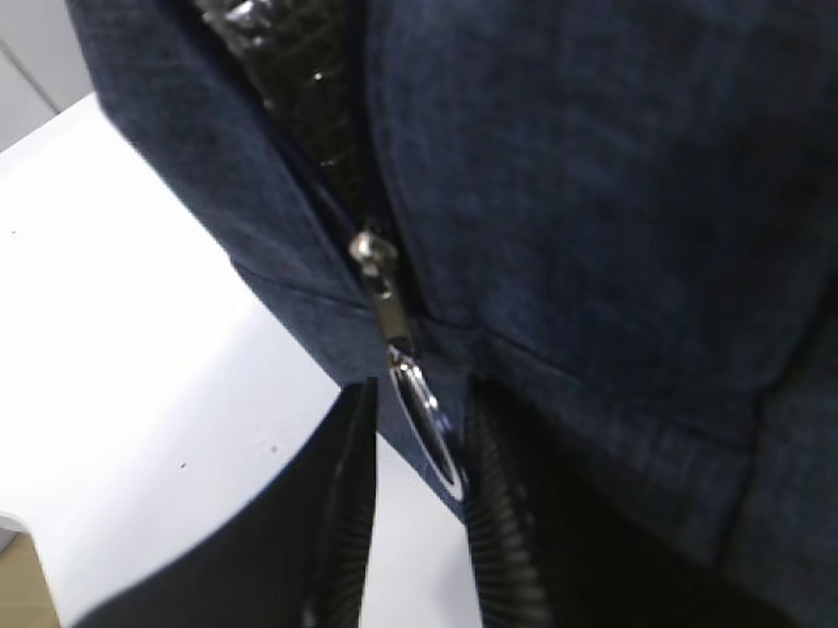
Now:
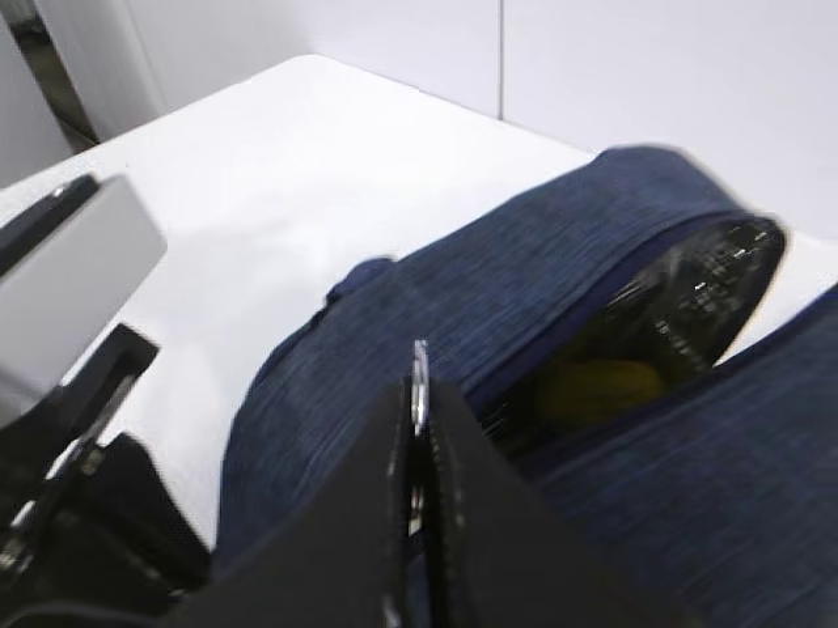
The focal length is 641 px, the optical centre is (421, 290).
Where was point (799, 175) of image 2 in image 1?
out of view
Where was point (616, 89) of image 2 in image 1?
out of view
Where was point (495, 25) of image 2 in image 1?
out of view
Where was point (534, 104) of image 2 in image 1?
out of view
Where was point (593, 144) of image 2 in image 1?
out of view
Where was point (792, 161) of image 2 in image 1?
out of view
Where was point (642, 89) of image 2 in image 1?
out of view
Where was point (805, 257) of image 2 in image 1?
out of view
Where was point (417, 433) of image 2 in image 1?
on the gripper
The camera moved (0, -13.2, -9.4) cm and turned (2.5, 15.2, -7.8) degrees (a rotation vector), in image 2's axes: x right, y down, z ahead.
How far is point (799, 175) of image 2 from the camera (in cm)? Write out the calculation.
Same point in image 1: out of view, so can't triangulate
Estimated depth ≈ 48.0 cm
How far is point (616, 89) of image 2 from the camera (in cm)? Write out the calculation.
Same point in image 1: out of view, so can't triangulate
Estimated depth ≈ 55.0 cm
